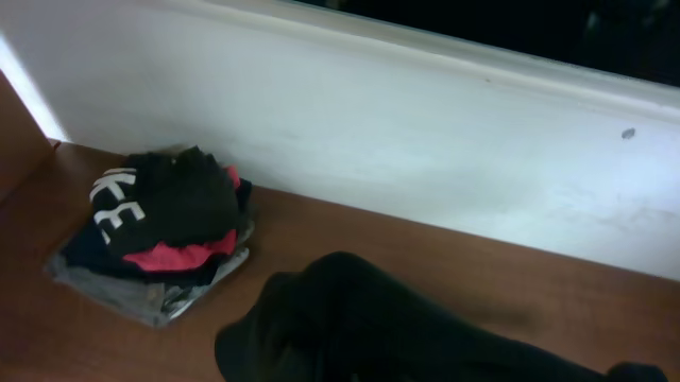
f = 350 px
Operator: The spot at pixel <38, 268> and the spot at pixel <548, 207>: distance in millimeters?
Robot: Straight line: 941 mm.
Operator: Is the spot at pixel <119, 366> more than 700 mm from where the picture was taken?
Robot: Nope.
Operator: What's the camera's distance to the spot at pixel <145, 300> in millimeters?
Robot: Somewhere near 537 mm.
